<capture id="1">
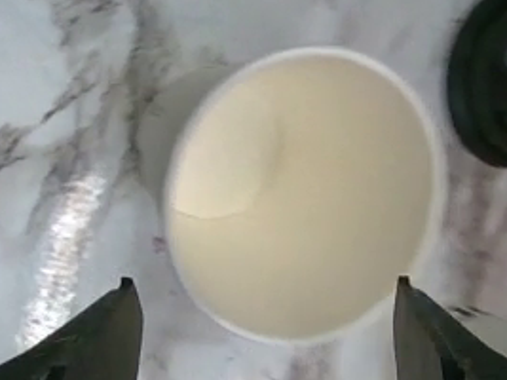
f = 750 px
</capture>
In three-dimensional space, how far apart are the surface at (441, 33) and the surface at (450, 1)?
1.5cm
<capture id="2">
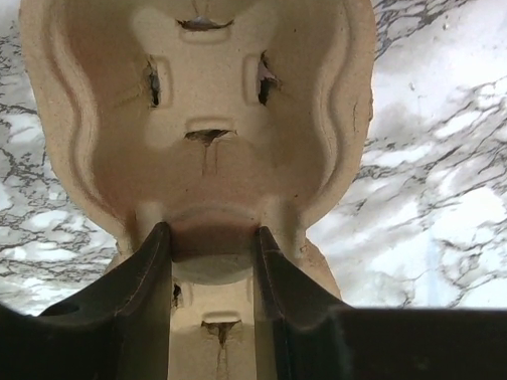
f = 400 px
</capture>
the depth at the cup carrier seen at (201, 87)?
16.0cm
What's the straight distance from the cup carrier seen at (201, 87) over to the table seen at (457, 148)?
14.0cm
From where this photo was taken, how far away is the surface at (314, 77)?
12.9cm
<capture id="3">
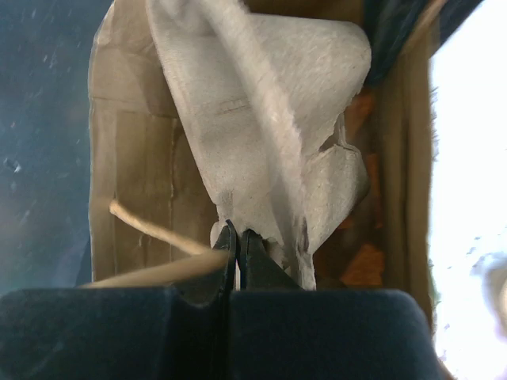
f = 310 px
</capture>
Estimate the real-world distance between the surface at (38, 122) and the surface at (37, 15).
13.7cm
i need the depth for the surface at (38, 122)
41.4cm
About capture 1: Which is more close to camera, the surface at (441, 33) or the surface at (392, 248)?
the surface at (392, 248)
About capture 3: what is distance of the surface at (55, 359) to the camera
3.0cm
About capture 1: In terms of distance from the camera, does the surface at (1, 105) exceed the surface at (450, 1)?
no
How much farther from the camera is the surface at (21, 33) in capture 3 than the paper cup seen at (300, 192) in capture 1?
10.2cm
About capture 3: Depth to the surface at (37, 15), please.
40.1cm
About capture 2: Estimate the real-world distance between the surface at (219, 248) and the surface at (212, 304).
3.5cm
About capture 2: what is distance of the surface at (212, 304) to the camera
16.7cm
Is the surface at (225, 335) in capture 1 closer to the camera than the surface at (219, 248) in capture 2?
no
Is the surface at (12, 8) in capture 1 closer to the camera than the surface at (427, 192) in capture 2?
no
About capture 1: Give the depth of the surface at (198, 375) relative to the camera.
33.8cm
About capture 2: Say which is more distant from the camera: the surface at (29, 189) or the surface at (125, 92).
the surface at (29, 189)
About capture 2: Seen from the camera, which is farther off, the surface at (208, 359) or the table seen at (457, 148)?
the table seen at (457, 148)
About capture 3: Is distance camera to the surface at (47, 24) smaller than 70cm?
yes
